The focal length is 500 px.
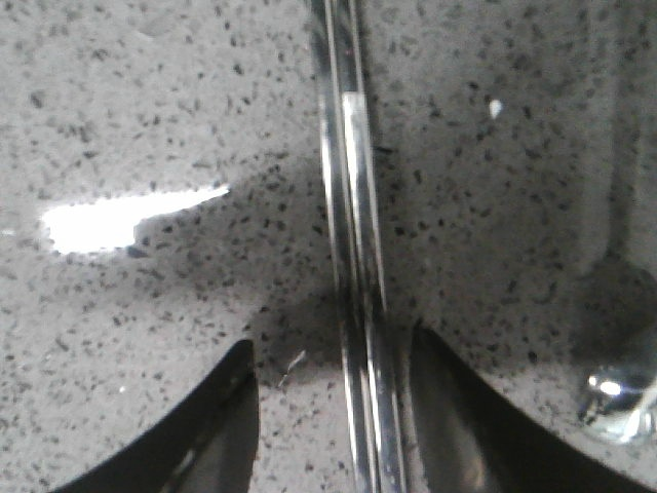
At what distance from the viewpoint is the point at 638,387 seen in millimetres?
126

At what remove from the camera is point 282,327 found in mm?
126

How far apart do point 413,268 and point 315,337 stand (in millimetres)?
30

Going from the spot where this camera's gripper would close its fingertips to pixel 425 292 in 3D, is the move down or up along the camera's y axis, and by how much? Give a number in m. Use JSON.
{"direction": "up", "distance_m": 0.018}

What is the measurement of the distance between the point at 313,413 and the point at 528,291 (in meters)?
0.063

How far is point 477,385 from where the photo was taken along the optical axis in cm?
8.8

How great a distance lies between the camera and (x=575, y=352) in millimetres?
128

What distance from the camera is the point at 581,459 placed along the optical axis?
2.63 inches

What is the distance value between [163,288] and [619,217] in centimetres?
10.8

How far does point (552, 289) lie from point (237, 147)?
0.082 metres

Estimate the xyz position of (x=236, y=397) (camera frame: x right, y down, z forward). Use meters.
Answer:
(-0.016, 0.029, 0.089)

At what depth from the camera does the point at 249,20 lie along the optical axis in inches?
4.07

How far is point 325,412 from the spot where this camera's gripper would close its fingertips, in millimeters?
23

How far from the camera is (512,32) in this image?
104 millimetres

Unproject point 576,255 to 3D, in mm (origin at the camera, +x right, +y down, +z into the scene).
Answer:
(59, 5, 120)

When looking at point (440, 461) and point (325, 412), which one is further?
point (325, 412)

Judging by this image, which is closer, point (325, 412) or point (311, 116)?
point (311, 116)

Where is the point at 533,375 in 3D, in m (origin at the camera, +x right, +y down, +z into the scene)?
(0.053, 0.036, 0.130)

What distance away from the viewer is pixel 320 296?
0.123 m

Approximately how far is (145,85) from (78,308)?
57 mm

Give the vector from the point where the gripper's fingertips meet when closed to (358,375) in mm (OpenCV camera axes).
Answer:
(6, 4, 13)

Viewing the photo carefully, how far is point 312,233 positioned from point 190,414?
50 millimetres

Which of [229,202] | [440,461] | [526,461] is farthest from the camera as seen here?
[229,202]

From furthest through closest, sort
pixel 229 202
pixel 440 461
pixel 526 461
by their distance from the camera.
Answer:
1. pixel 229 202
2. pixel 440 461
3. pixel 526 461

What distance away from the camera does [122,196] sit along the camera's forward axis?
11.5 centimetres

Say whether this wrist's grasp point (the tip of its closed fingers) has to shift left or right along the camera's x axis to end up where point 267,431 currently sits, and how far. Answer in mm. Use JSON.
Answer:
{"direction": "left", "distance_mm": 18}
